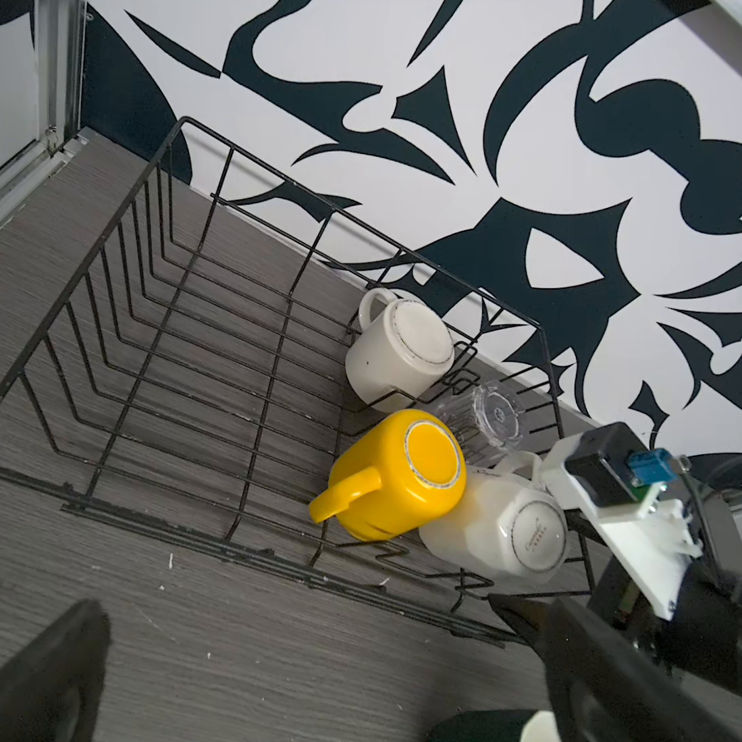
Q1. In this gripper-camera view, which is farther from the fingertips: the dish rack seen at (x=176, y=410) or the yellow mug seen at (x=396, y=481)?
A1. the dish rack

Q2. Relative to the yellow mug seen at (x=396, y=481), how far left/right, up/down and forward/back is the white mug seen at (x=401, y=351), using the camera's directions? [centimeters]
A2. right by 2.1 cm, then up by 8.9 cm, then forward by 9.6 cm

